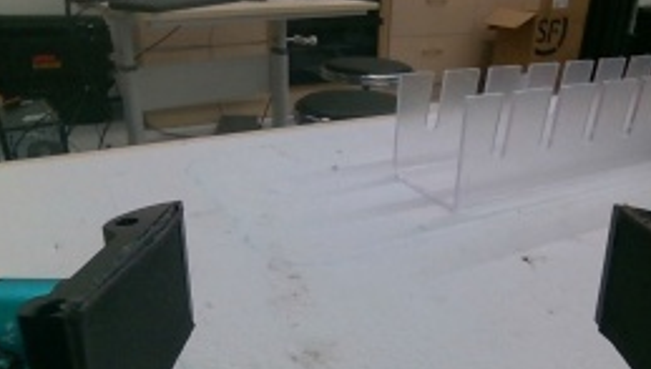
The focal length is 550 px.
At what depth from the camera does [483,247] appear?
0.923ft

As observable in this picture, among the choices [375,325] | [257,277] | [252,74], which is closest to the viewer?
[375,325]

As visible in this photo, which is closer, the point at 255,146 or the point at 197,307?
the point at 197,307

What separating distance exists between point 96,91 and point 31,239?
7.916 feet

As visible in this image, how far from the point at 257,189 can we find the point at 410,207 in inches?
3.80

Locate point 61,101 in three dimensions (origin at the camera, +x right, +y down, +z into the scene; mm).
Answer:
(-1174, -368, 2478)

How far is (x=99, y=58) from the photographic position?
2440mm

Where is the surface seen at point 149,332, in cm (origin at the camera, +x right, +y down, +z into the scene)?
(-2.6, 2.2, 8.0)

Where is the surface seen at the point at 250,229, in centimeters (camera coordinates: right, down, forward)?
(-4.1, 2.5, 29.8)

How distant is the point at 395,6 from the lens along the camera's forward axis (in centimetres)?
285.5

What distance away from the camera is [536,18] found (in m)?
2.794

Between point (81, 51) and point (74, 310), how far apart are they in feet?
8.625

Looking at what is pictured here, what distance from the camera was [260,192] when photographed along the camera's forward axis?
1.128ft

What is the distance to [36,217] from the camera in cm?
30.7

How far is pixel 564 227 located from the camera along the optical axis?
1.002ft

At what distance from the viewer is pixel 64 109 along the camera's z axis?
2.492 metres

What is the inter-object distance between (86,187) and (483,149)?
24.6 cm

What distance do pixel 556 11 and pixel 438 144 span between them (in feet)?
9.246

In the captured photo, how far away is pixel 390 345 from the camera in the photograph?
208mm

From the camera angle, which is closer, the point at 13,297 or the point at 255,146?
the point at 13,297

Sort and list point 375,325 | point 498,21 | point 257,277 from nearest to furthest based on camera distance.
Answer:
point 375,325, point 257,277, point 498,21

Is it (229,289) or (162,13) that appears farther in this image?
(162,13)

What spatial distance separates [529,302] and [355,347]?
8.4 cm
